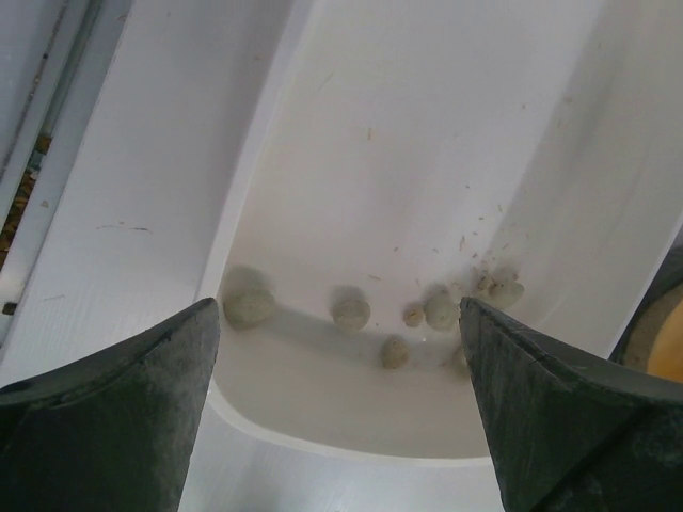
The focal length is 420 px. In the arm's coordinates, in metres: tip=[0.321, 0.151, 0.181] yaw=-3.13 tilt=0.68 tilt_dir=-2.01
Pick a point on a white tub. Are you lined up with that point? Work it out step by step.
White tub: at (434, 143)
Going straight down, the gripper lands at: (265, 225)
Error right in the picture ≈ 0.137 m
Error up in the picture ≈ 0.055 m
Picture right, in the arm's axes = (cos(yaw), sin(yaw)) = (cos(-3.13), sin(-3.13)) = (-1.000, -0.012)
Picture up, in the arm's axes = (-sin(yaw), cos(yaw)) = (0.012, -1.000)
Move = error right * picture right + error up * picture up = 0.137 * (-1.000, -0.012) + 0.055 * (0.012, -1.000) = (-0.136, -0.057) m
New position = tip + move = (0.321, 0.151) + (-0.136, -0.057) = (0.185, 0.094) m
Distance to move = sqrt((-0.136)^2 + (-0.057)^2) = 0.147 m
Lined up (within 0.02 m)? 0.147 >= 0.02, so no
